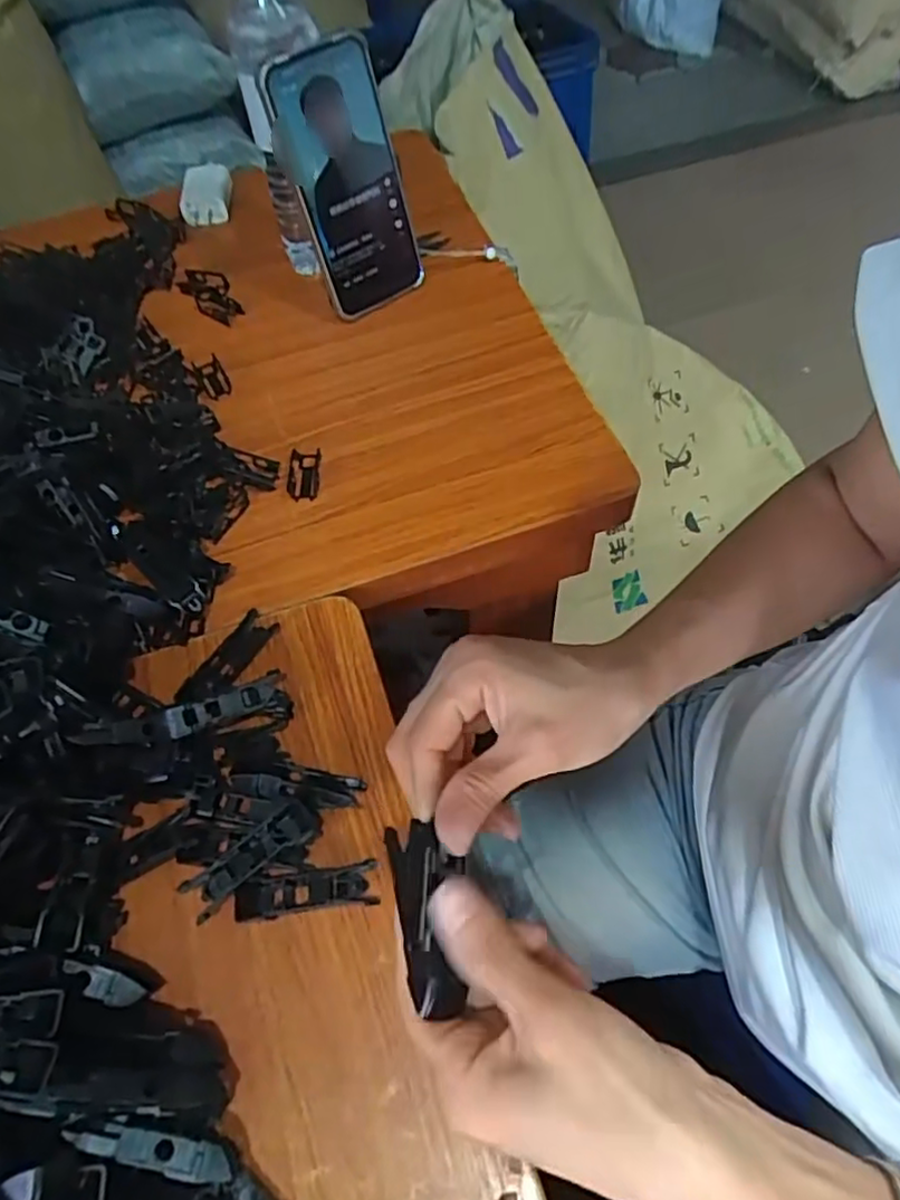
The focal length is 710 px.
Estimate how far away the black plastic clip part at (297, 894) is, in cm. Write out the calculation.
Edges: (235, 896), (369, 883)
Actual span: about 6.5 cm
Span in pixels = sqrt((369 - 235)^2 + (896 - 883)^2) = 135 px
Depth = focal length * actual span / span in pixels = 710 * 6.5 / 135 = 34.2 cm
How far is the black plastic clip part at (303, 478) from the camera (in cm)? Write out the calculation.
Edges: (298, 449), (294, 501)
Actual span: about 3.5 cm
Span in pixels = sqrt((298 - 294)^2 + (501 - 449)^2) = 52 px
Depth = focal length * actual span / span in pixels = 710 * 3.5 / 52 = 47.8 cm
